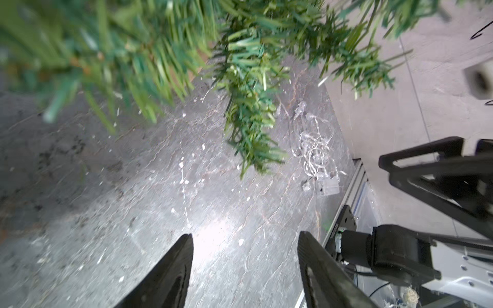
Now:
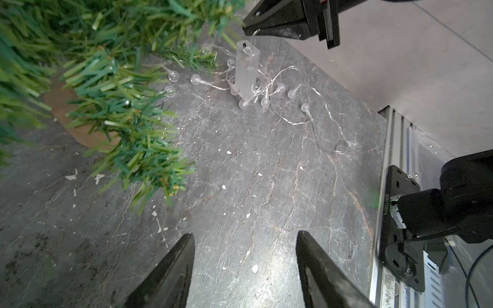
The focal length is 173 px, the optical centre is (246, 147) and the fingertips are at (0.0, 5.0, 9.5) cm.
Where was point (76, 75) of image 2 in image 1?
[234, 41]
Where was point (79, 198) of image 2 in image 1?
[121, 119]
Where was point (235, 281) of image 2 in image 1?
[225, 246]
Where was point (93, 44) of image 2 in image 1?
[252, 22]
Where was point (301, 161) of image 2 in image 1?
[295, 173]
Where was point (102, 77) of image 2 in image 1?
[250, 56]
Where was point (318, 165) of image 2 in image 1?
[304, 181]
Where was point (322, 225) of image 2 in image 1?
[292, 228]
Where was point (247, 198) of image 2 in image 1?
[252, 185]
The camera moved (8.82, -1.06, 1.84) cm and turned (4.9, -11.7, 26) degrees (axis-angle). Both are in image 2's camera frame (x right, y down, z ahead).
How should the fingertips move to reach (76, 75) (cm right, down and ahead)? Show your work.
Match in image 1: (234, 41)
Lens distortion: small
Without the rotation = (234, 41) rotated by (-4.9, 11.7, -26) degrees = (229, 69)
Disparity in x = 229 − 76 = 153 px
Pixels from centre = 229 − 246 = -17 px
Depth = (focal length × move right − pixels from centre × move ahead) / disparity = (173 × 8.82 − (-17) × 1.84) / 153 = (1525.86 − (-31.28)) / 153 = 1557.14 / 153 = 10.2 cm
Right of the camera ≈ -10.1 cm
Down from the camera ≈ -4.0 cm
From the fingertips = (right, down, depth) − fingertips = (-10.1, -4.0, 10.2) − (0.0, 5.0, 9.5) = (-10.1, -9.0, 0.7) cm
If I closed now, would that point be between the fingertips? no
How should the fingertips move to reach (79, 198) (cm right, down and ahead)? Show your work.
Match in image 1: (121, 119)
Lens distortion: small
Without the rotation = (121, 119) rotated by (-4.9, 11.7, -26) degrees = (171, 180)
Disparity in x = 171 − 79 = 92 px
Pixels from centre = 171 − 246 = -75 px
Depth = (focal length × move right − pixels from centre × move ahead) / disparity = (173 × 8.82 − (-75) × 1.84) / 92 = (1525.86 − (-138)) / 92 = 1663.86 / 92 = 18.1 cm
Right of the camera ≈ -17.5 cm
Down from the camera ≈ 5.1 cm
From the fingertips = (right, down, depth) − fingertips = (-17.5, 5.1, 18.1) − (0.0, 5.0, 9.5) = (-17.5, 0.1, 8.6) cm
If I closed now, would that point be between the fingertips? no
